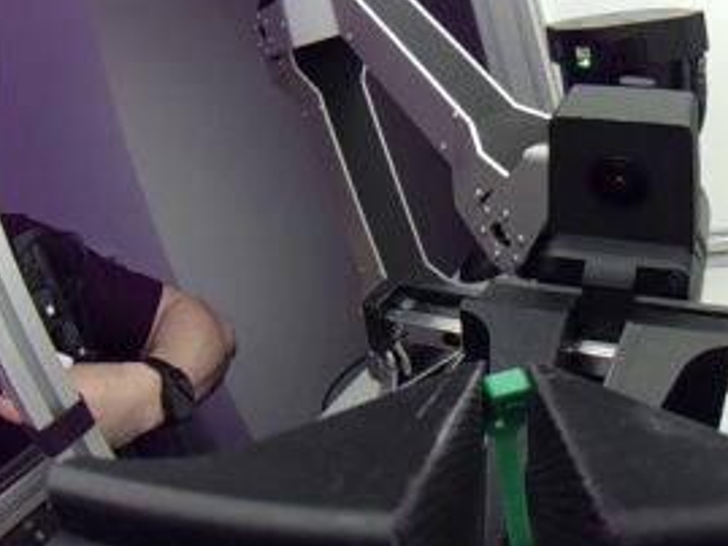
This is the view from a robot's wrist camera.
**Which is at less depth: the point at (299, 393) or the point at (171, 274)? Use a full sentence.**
Of the point at (299, 393) and the point at (171, 274), nearest the camera position is the point at (171, 274).

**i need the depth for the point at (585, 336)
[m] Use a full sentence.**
The estimated depth of the point at (585, 336) from the camera is 0.18 m.

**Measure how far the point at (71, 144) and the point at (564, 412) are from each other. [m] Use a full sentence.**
From the point at (71, 144) to the point at (564, 412) it is 1.46 m.

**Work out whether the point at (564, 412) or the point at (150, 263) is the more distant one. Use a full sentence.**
When the point at (564, 412) and the point at (150, 263) are compared by camera distance, the farther is the point at (150, 263).

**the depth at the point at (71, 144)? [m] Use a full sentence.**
Seen from the camera, the point at (71, 144) lies at a depth of 1.30 m.

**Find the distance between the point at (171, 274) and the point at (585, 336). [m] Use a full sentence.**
The estimated distance from the point at (585, 336) to the point at (171, 274) is 1.35 m.

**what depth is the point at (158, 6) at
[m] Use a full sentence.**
In this image, the depth of the point at (158, 6) is roughly 1.38 m.

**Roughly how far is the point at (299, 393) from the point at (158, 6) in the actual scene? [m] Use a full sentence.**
A string stretched from the point at (299, 393) to the point at (158, 6) would measure 1.11 m.

